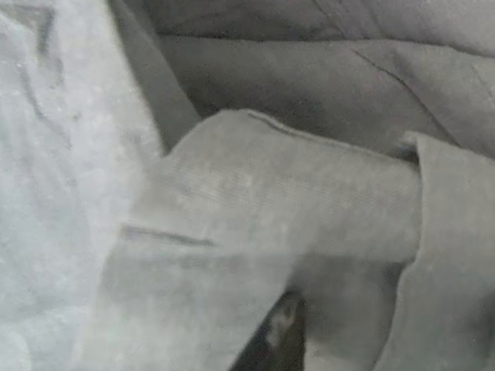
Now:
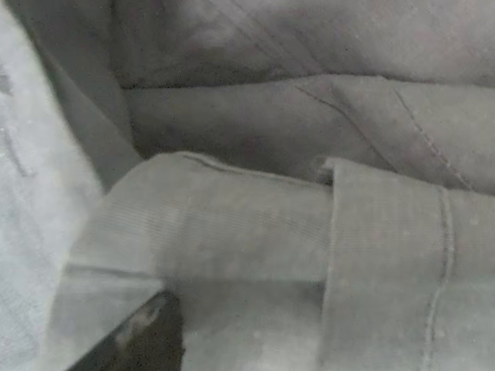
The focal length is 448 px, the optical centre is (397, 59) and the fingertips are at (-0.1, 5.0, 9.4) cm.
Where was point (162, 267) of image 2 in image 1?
[232, 235]
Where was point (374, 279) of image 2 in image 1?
[464, 266]
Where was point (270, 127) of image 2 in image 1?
[321, 90]
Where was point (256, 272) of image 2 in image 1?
[335, 248]
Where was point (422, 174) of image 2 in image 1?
out of view
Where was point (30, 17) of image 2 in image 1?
out of view
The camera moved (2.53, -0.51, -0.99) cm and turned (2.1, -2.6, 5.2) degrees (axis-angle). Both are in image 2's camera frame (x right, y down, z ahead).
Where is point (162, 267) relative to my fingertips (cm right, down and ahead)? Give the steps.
Match in image 1: (232, 235)
Lens distortion: small
With the camera's turn undone = (232, 235) rotated by (-2.1, 2.6, -5.2) degrees = (270, 265)
Parallax in x = 270 − 162 = 108 px
Pixels from centre = 270 − 397 = -127 px
Depth = (focal length × move right − pixels from centre × move ahead) ÷ parallax = (448 × 2.53 − (-127) × (-0.99)) ÷ 108 = (1133.44 − 125.73) ÷ 108 = 1007.71 ÷ 108 = 9.3 cm
Right of the camera ≈ -4.9 cm
Down from the camera ≈ 4.0 cm
Offset = (right, down, depth) − fingertips = (-4.9, 4.0, 9.3) − (-0.1, 5.0, 9.4) = (-4.8, -1.0, -0.1) cm
If I closed now, would that point be between the fingertips? maybe
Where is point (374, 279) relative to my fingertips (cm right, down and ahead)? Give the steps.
Match in image 1: (464, 266)
Lens distortion: small
With the camera's turn undone = (464, 266) rotated by (-2.1, 2.6, -5.2) degrees = (506, 280)
Parallax in x = 506 − 374 = 132 px
Pixels from centre = 506 − 397 = 109 px
Depth = (focal length × move right − pixels from centre × move ahead) ÷ parallax = (448 × 2.53 − 109 × (-0.99)) ÷ 132 = (1133.44 − (-107.91)) ÷ 132 = 1241.35 ÷ 132 = 9.4 cm
Right of the camera ≈ -0.5 cm
Down from the camera ≈ 4.3 cm
Offset = (right, down, depth) − fingertips = (-0.5, 4.3, 9.4) − (-0.1, 5.0, 9.4) = (-0.4, -0.7, 0.0) cm
If I closed now, would that point be between the fingertips? yes
